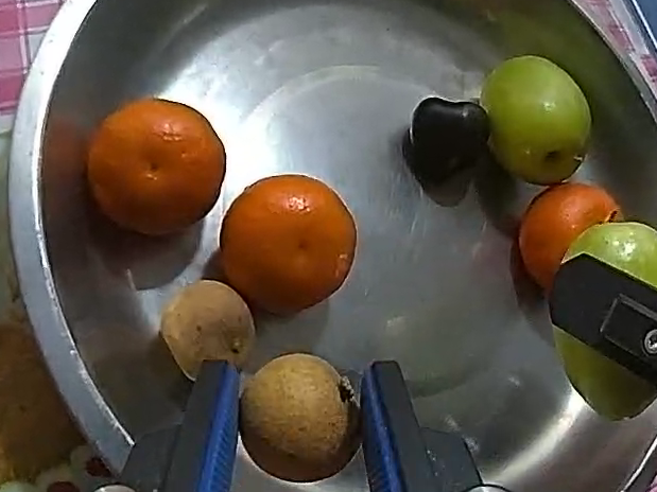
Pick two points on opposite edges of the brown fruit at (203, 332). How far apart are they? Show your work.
Physical size ~ 2.3 cm
Endpoints: (167, 353), (247, 309)
Size in the image = sqrt((247 - 167)**2 + (353 - 309)**2) = 91 px
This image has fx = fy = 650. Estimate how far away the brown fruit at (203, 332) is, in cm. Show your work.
Depth = focal length * physical size / size in the image = 650 * 2.3 / 91 = 16.4 cm
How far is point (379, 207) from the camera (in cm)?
20.8
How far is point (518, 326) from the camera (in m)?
0.209
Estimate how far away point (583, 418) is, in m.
0.198
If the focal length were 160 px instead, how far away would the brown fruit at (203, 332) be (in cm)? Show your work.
Depth = focal length * physical size / size in the image = 160 * 2.3 / 91 = 4.0 cm
